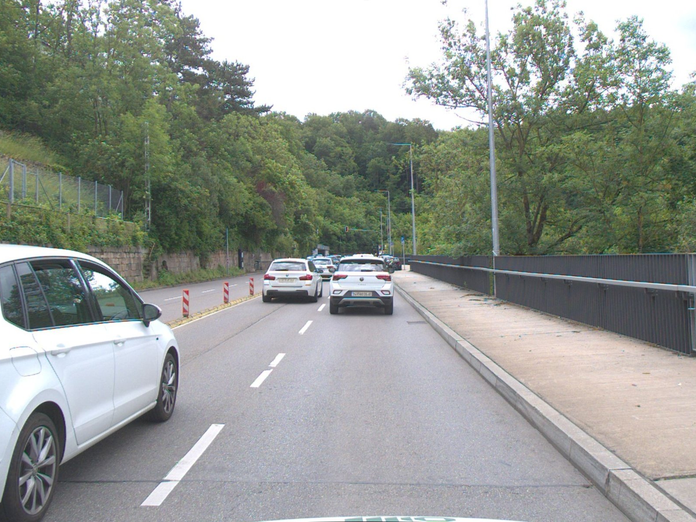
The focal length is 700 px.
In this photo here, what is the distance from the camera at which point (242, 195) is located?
211ft

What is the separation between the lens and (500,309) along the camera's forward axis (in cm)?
1806

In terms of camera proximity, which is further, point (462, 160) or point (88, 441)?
point (462, 160)

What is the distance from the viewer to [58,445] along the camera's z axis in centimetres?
417

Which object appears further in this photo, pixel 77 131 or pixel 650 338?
pixel 77 131

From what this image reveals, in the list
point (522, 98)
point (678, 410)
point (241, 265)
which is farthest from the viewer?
point (241, 265)

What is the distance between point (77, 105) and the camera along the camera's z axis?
45.9 m

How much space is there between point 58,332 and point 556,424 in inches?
164

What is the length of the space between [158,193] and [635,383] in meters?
37.6

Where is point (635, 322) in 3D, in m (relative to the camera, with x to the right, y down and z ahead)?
(4.63, 0.94, 11.20)

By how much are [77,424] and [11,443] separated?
70cm

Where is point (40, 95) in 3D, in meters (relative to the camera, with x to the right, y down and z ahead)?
(-19.19, -9.83, 44.19)

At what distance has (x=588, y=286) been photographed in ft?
44.1

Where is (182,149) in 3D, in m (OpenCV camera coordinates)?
(-11.92, -7.63, 50.78)

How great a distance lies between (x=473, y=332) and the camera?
43.8 ft

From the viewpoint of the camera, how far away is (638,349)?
10.0 meters

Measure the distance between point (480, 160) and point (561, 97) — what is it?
7803 mm

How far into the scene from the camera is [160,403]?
634 centimetres

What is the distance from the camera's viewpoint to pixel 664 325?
10085mm

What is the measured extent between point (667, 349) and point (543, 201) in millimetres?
17449

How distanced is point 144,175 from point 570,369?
1334 inches

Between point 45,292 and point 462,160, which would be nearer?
point 45,292

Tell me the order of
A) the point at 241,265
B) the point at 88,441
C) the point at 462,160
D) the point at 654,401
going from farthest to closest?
1. the point at 241,265
2. the point at 462,160
3. the point at 654,401
4. the point at 88,441
